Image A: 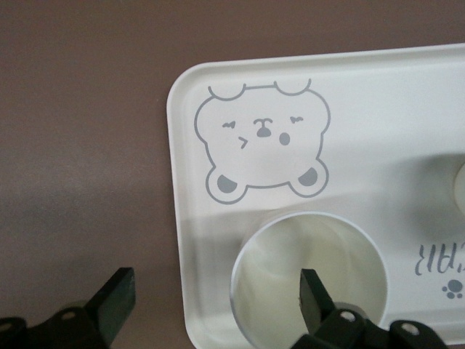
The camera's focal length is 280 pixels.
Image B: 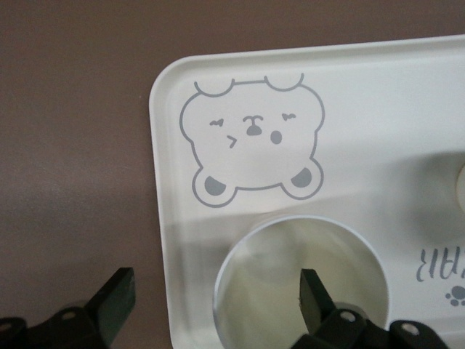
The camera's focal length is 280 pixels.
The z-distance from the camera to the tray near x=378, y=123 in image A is 0.216 m.
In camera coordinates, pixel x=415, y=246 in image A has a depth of 0.218 m.
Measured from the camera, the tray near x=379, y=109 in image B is 0.203 m away.
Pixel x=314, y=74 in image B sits 0.202 m from the camera.
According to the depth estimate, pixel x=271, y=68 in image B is 0.201 m from the camera.
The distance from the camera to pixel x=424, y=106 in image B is 0.204 m.
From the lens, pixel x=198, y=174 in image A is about 0.215 m away.
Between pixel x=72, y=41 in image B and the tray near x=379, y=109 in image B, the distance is 0.227 m.
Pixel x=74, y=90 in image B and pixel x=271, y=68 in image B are 0.143 m apart.
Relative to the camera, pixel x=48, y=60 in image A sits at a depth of 0.215 m.
